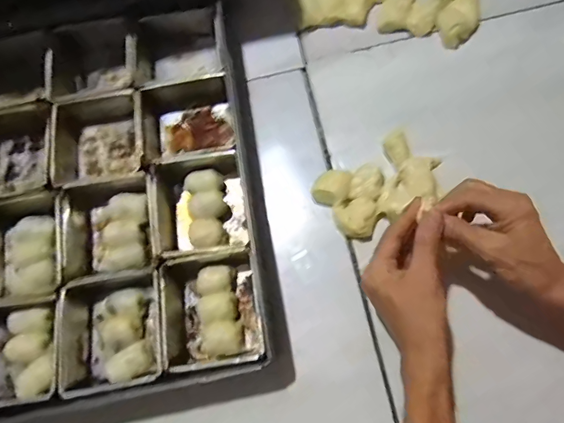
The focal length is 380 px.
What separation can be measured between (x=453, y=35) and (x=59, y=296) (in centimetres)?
53.7

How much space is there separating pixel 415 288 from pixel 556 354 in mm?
197

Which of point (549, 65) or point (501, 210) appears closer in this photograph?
point (501, 210)

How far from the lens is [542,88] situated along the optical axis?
1.597 ft

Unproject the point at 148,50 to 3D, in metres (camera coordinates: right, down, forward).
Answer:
(-0.170, -0.212, 0.543)

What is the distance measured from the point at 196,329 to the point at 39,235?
220 millimetres

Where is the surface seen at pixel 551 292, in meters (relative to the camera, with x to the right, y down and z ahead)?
(0.228, 0.069, 0.294)

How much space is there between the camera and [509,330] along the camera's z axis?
0.373 m

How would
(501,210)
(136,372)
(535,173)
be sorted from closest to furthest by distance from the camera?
(501,210) < (136,372) < (535,173)

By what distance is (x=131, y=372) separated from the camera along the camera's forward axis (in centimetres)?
40.8

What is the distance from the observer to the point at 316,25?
51.6 cm

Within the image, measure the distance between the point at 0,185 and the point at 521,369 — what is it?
2.074ft

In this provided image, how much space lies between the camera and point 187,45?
543mm

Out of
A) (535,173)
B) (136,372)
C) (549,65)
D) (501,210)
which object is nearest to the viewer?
(501,210)

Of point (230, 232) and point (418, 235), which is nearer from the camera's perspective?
point (418, 235)

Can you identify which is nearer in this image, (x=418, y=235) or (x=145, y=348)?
(x=418, y=235)

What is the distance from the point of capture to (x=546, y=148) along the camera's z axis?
51.7 cm

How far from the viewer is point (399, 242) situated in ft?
1.075

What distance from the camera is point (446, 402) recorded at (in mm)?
295

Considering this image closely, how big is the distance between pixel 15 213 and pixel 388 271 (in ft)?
1.368

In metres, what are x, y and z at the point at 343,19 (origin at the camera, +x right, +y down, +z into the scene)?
(0.085, -0.254, 0.508)

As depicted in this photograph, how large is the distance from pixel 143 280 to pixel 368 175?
0.274 m

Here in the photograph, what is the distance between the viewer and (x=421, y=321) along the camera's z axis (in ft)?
1.001
